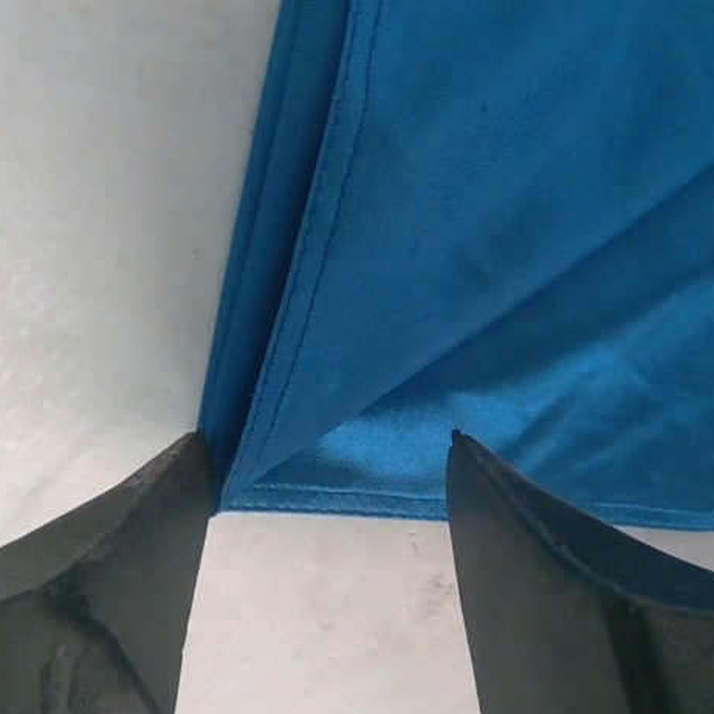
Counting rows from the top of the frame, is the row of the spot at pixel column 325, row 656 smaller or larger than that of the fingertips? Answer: Larger.
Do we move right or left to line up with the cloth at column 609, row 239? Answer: Right.
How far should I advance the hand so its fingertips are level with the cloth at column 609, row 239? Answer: 4.9 cm.
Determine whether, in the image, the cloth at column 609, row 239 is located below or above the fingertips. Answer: Above.
